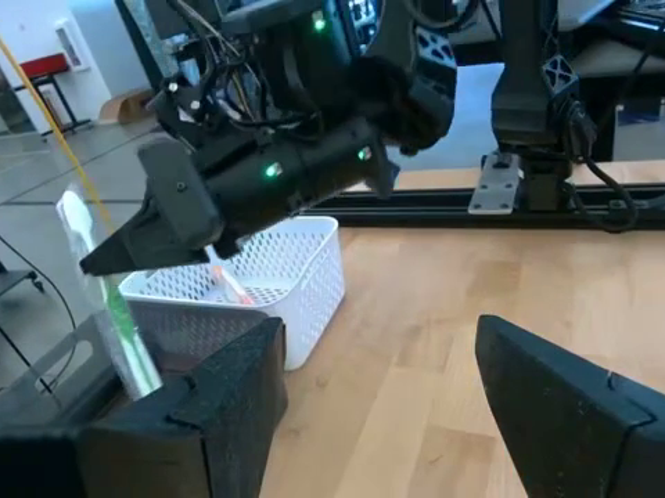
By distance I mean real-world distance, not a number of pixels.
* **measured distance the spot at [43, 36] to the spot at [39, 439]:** 716.3cm.
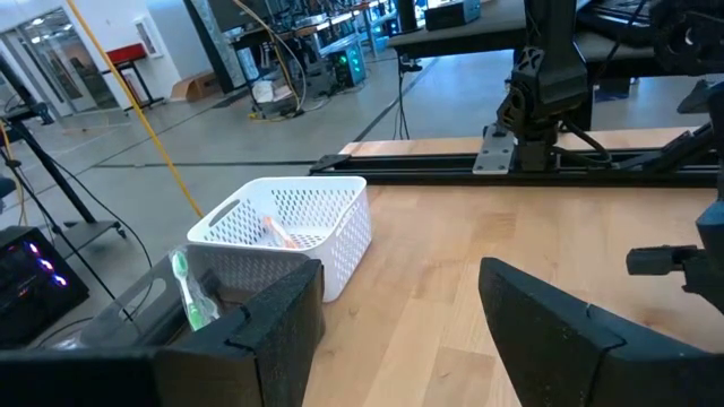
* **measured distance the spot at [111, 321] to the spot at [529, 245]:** 44.4cm.
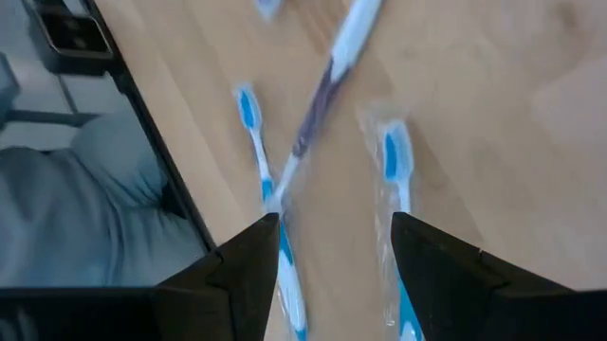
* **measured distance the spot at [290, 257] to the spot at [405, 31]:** 15.5cm.
